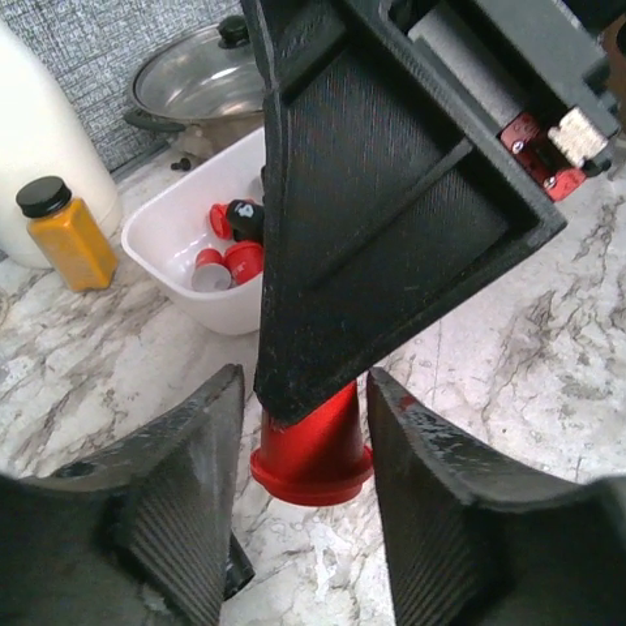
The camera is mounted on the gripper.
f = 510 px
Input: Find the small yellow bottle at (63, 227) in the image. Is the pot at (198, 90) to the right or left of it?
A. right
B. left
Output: A. right
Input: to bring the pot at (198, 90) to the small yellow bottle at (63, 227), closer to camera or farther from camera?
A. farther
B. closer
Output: B. closer
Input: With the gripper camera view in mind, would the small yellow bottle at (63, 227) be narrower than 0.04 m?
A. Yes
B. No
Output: B. No
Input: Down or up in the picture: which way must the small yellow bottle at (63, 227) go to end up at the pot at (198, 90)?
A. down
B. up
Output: B. up
